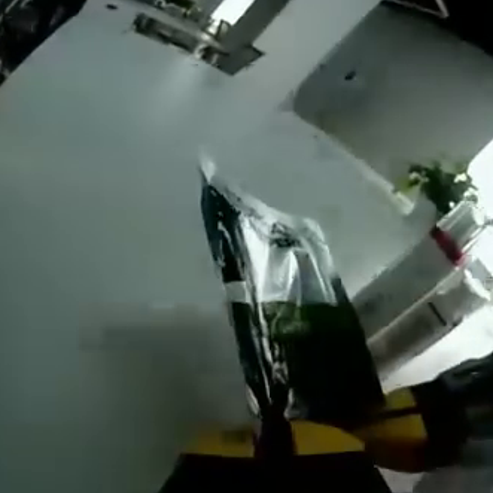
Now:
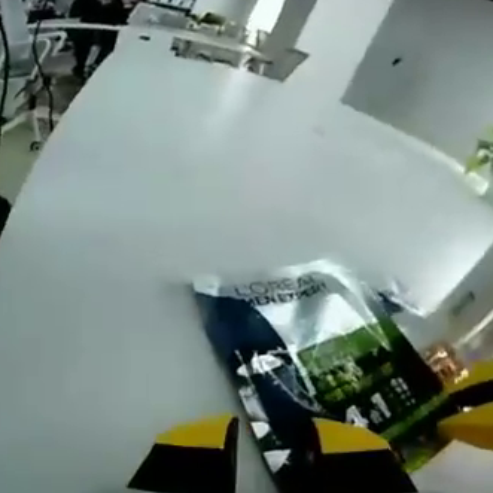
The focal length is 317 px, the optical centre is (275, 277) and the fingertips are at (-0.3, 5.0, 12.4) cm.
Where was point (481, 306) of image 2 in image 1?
[382, 316]
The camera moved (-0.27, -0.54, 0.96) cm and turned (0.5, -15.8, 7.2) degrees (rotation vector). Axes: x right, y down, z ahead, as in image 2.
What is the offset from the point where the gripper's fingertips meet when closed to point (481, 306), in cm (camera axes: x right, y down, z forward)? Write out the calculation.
Match in image 1: (382, 316)
Lens distortion: too large to triangulate
Depth by eye ≈ 22.2 cm
Right of the camera ≈ 17.2 cm
Down from the camera ≈ 2.4 cm
From the fingertips = (right, down, depth) − fingertips = (17.2, 2.4, 22.2) − (-0.3, 5.0, 12.4) = (17.5, -2.6, 9.8) cm
Between the fingers? no
